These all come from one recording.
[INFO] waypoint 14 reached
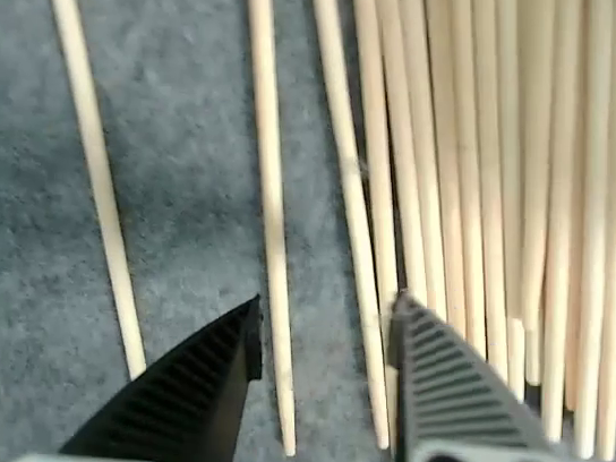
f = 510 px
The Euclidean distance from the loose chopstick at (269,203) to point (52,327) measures 0.091 m.
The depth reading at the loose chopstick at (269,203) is 0.151 m.
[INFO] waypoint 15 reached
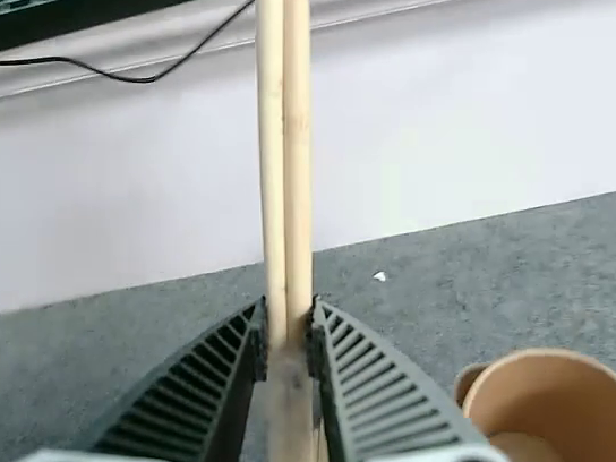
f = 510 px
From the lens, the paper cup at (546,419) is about 0.254 m away.
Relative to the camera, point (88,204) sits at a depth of 0.433 m.
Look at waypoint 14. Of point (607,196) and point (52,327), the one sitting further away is point (52,327).
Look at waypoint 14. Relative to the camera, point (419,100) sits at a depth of 0.137 m.
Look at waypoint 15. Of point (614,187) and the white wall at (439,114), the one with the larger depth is point (614,187).
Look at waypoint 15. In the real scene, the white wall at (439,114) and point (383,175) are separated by 0.070 m, point to point.
